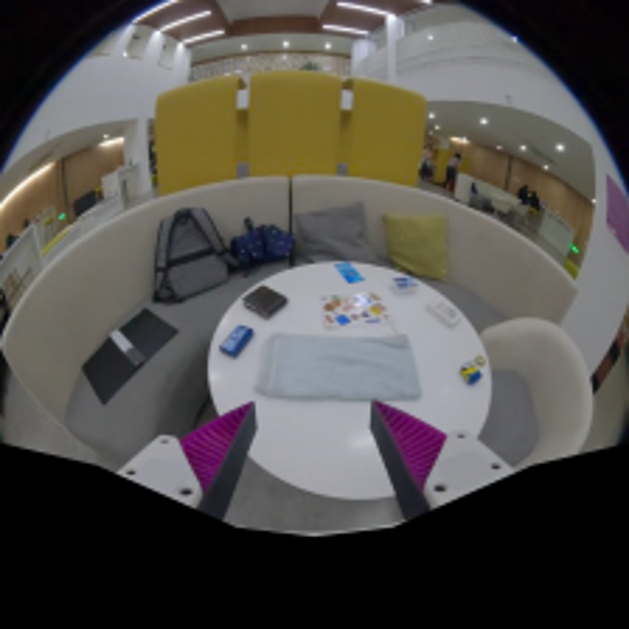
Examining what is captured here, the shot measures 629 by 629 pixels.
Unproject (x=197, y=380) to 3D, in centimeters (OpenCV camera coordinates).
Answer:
(-51.2, 29.3, 96.3)

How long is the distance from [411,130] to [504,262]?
1063 mm

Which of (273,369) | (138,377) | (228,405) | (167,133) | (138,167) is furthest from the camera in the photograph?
(138,167)

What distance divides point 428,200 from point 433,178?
6.79 m

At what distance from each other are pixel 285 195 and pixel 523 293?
154.4cm

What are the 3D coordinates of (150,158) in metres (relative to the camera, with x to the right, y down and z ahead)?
(-4.114, -3.872, 4.066)

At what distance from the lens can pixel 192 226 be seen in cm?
110.7

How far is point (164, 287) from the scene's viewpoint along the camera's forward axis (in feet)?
3.51

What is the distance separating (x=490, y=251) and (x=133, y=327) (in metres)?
1.97

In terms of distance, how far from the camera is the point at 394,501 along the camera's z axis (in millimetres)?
829

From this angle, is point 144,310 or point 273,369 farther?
point 144,310

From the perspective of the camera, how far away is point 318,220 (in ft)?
4.41

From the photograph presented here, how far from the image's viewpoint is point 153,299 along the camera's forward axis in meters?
1.08

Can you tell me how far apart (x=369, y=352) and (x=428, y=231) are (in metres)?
1.04

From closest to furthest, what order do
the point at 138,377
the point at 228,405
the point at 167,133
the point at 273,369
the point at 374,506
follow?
1. the point at 228,405
2. the point at 273,369
3. the point at 138,377
4. the point at 374,506
5. the point at 167,133

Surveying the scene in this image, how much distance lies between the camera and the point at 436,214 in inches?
50.31

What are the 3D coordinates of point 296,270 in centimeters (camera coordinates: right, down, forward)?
(-7.0, -16.0, 91.0)

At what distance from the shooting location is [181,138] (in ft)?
3.35

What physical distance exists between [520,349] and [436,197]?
1.01 metres

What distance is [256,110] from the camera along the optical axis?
1.02 meters

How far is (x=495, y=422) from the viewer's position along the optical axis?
0.65 m
